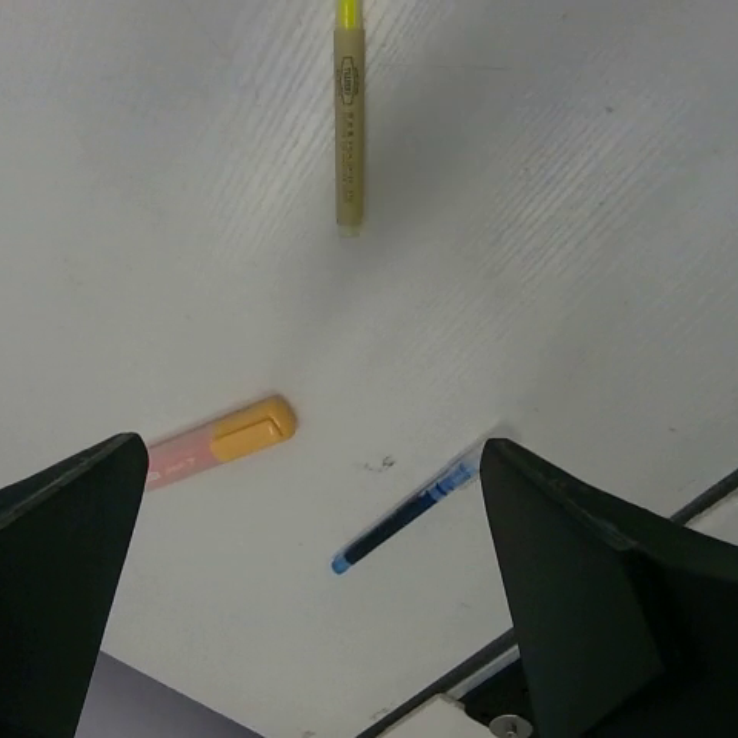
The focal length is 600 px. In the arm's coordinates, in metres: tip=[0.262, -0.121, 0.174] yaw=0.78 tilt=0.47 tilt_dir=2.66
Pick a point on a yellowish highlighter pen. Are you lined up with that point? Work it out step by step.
Yellowish highlighter pen: at (349, 34)
Going straight down, the gripper lands at: (372, 279)
Offset right in the picture ≈ -0.011 m
Offset up in the picture ≈ 0.102 m
Picture right, in the arm's axes = (cos(yaw), sin(yaw)) = (cos(0.78), sin(0.78)) = (0.711, 0.703)
Picture up, in the arm's axes = (-sin(yaw), cos(yaw)) = (-0.703, 0.711)
Move = offset right × picture right + offset up × picture up = -0.011 × (0.711, 0.703) + 0.102 × (-0.703, 0.711) = (-0.080, 0.065) m
Goal = tip + move = (0.262, -0.121) + (-0.080, 0.065) = (0.182, -0.056) m
Distance to move = √((-0.080)² + 0.065²) = 0.103 m
Lined up (within 0.02 m)? 0.103 ≥ 0.02, so no
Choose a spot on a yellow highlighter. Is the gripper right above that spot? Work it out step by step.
Yellow highlighter: at (260, 426)
Going straight down, the gripper lands at: (372, 279)
Offset right in the picture ≈ -0.056 m
Offset up in the picture ≈ -0.080 m
Picture right, in the arm's axes = (cos(yaw), sin(yaw)) = (cos(0.78), sin(0.78)) = (0.711, 0.703)
Picture up, in the arm's axes = (-sin(yaw), cos(yaw)) = (-0.703, 0.711)
Move = offset right × picture right + offset up × picture up = -0.056 × (0.711, 0.703) + (-0.080) × (-0.703, 0.711) = (0.016, -0.096) m
Goal = tip + move = (0.262, -0.121) + (0.016, -0.096) = (0.278, -0.217) m
Distance to move = √(0.016² + (-0.096)²) = 0.097 m
Lined up (within 0.02 m)? 0.097 ≥ 0.02, so no
